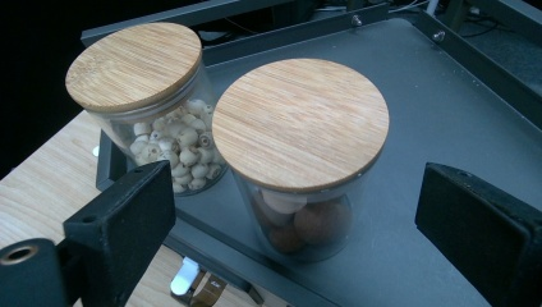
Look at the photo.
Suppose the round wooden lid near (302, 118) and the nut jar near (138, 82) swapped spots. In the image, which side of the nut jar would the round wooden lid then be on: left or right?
left
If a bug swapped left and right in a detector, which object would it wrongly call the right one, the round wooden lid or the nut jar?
the nut jar
